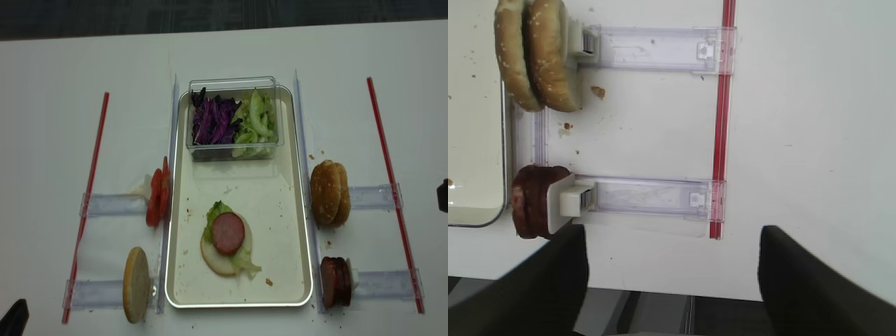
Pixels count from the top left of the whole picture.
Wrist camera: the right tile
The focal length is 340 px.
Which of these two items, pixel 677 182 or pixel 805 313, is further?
pixel 677 182

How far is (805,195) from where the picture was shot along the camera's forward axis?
304mm

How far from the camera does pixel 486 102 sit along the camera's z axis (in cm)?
31.1

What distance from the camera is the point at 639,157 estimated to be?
1.016 feet

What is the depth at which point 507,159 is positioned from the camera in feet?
0.971

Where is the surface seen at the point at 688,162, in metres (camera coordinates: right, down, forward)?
(0.013, 0.004, 0.307)

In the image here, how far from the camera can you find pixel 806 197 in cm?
30.5

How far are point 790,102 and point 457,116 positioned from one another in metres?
0.298

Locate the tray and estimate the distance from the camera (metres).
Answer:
[476, 176], 0.321 metres

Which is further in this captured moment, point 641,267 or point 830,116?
point 641,267

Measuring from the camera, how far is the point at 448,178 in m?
0.323

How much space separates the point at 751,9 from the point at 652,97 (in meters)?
0.110

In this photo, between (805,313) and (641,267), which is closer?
(805,313)

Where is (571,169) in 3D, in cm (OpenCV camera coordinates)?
(-9.4, 1.1, 31.5)

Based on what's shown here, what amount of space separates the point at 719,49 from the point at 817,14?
8.4cm

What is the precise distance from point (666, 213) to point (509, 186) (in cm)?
14.1

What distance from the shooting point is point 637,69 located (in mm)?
300
